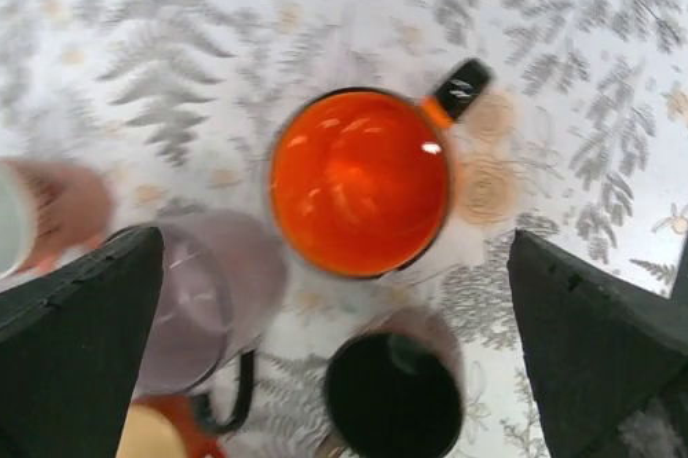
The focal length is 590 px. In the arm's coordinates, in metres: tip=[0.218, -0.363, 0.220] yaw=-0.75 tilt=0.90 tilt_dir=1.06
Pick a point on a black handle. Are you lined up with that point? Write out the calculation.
Black handle: pixel (460, 88)
Going straight down, the gripper lands at: (435, 197)
Gap right in the image ≈ 0.016 m
Gap up in the image ≈ 0.060 m
Image right, in the arm's axes = (cos(yaw), sin(yaw)) = (cos(-0.75), sin(-0.75)) = (0.732, -0.682)
Image up, in the arm's axes = (-sin(yaw), cos(yaw)) = (0.682, 0.732)
Move = gap right × image right + gap up × image up = 0.016 × (0.732, -0.682) + 0.060 × (0.682, 0.732) = (0.053, 0.033) m
New position = tip + move = (0.218, -0.363) + (0.053, 0.033) = (0.271, -0.330) m
Distance to move = √(0.053² + 0.033²) = 0.062 m
Lined up (within 0.02 m)? 0.062 ≥ 0.02, so no
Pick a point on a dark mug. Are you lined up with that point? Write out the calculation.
Dark mug: pixel (395, 396)
Going straight down, the gripper lands at: (435, 197)
Gap right in the image ≈ -0.018 m
Gap up in the image ≈ -0.110 m
Image right, in the arm's axes = (cos(yaw), sin(yaw)) = (cos(-0.75), sin(-0.75)) = (0.732, -0.682)
Image up, in the arm's axes = (-sin(yaw), cos(yaw)) = (0.682, 0.732)
Move = gap right × image right + gap up × image up = -0.018 × (0.732, -0.682) + (-0.110) × (0.682, 0.732) = (-0.088, -0.068) m
New position = tip + move = (0.218, -0.363) + (-0.088, -0.068) = (0.130, -0.431) m
Distance to move = √((-0.088)² + (-0.068)²) = 0.111 m
Lined up (within 0.02 m)? 0.111 ≥ 0.02, so no
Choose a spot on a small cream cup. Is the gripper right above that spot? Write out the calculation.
Small cream cup: pixel (153, 449)
Going straight down, the gripper lands at: (435, 197)
Gap right in the image ≈ -0.158 m
Gap up in the image ≈ -0.149 m
Image right, in the arm's axes = (cos(yaw), sin(yaw)) = (cos(-0.75), sin(-0.75)) = (0.732, -0.682)
Image up, in the arm's axes = (-sin(yaw), cos(yaw)) = (0.682, 0.732)
Move = gap right × image right + gap up × image up = -0.158 × (0.732, -0.682) + (-0.149) × (0.682, 0.732) = (-0.217, -0.001) m
New position = tip + move = (0.218, -0.363) + (-0.217, -0.001) = (0.001, -0.364) m
Distance to move = √((-0.217)² + (-0.001)²) = 0.217 m
Lined up (within 0.02 m)? 0.217 ≥ 0.02, so no
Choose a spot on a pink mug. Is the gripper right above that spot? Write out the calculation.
Pink mug: pixel (22, 215)
Going straight down, the gripper lands at: (435, 197)
Gap right in the image ≈ -0.216 m
Gap up in the image ≈ -0.010 m
Image right, in the arm's axes = (cos(yaw), sin(yaw)) = (cos(-0.75), sin(-0.75)) = (0.732, -0.682)
Image up, in the arm's axes = (-sin(yaw), cos(yaw)) = (0.682, 0.732)
Move = gap right × image right + gap up × image up = -0.216 × (0.732, -0.682) + (-0.010) × (0.682, 0.732) = (-0.165, 0.140) m
New position = tip + move = (0.218, -0.363) + (-0.165, 0.140) = (0.053, -0.223) m
Distance to move = √((-0.165)² + 0.140²) = 0.216 m
Lined up (within 0.02 m)? 0.216 ≥ 0.02, so no
